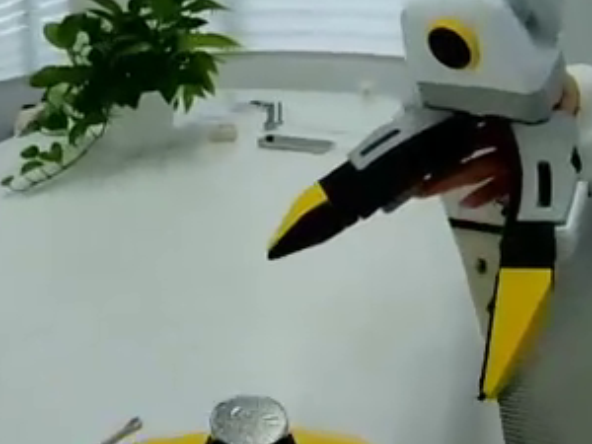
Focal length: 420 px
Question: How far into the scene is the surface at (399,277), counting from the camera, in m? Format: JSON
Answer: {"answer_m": 0.391}

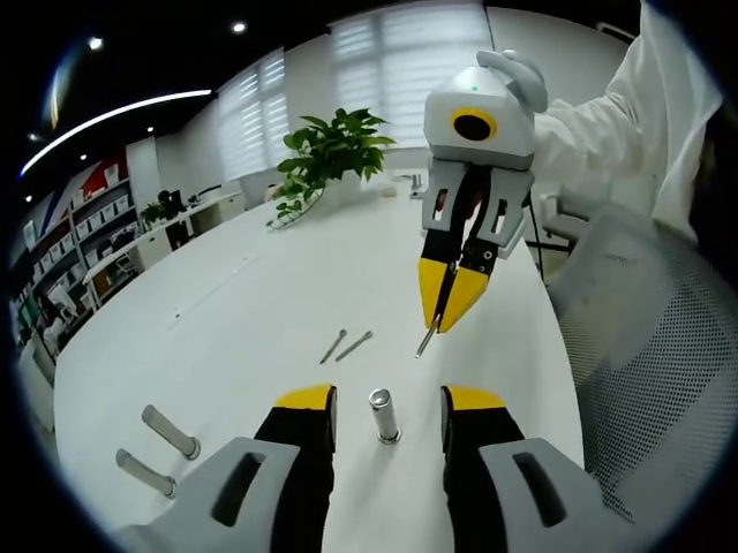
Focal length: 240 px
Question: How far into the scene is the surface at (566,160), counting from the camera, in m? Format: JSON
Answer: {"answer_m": 0.159}

